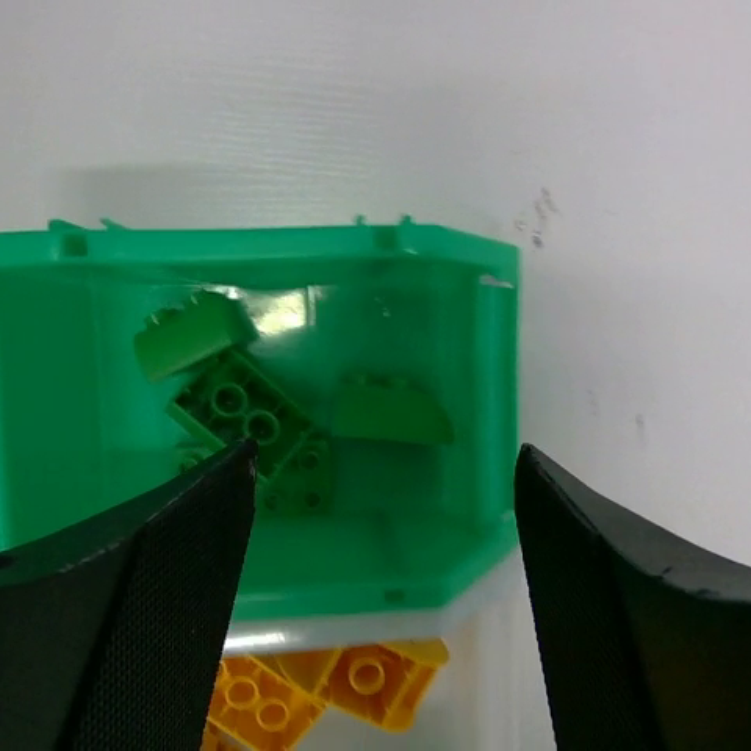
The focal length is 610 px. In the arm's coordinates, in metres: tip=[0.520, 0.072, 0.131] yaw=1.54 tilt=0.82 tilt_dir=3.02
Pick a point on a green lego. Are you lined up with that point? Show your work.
Green lego: at (213, 321)
Spot straight below the gripper: (371, 411)
Offset right in the image: about -0.055 m
Offset up in the image: about 0.033 m
Image right, in the arm's axes = (cos(yaw), sin(yaw)) = (cos(1.54), sin(1.54)) = (0.031, 1.000)
Image up, in the arm's axes = (-sin(yaw), cos(yaw)) = (-1.000, 0.031)
Move = offset right * image right + offset up * image up = -0.055 * (0.031, 1.000) + 0.033 * (-1.000, 0.031) = (-0.035, -0.054) m
New position = tip + move = (0.520, 0.072) + (-0.035, -0.054) = (0.485, 0.018) m
Distance to move = sqrt((-0.035)^2 + (-0.054)^2) = 0.064 m
Lined up (within 0.02 m)? 0.064 >= 0.02, so no
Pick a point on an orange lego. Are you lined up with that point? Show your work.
Orange lego: at (258, 707)
Spot straight below the gripper: (371, 411)
Offset right in the image: about -0.044 m
Offset up in the image: about -0.122 m
Image right, in the arm's axes = (cos(yaw), sin(yaw)) = (cos(1.54), sin(1.54)) = (0.031, 1.000)
Image up, in the arm's axes = (-sin(yaw), cos(yaw)) = (-1.000, 0.031)
Move = offset right * image right + offset up * image up = -0.044 * (0.031, 1.000) + (-0.122) * (-1.000, 0.031) = (0.121, -0.048) m
New position = tip + move = (0.520, 0.072) + (0.121, -0.048) = (0.641, 0.024) m
Distance to move = sqrt(0.121^2 + (-0.048)^2) = 0.130 m
Lined up (within 0.02 m)? 0.130 >= 0.02, so no
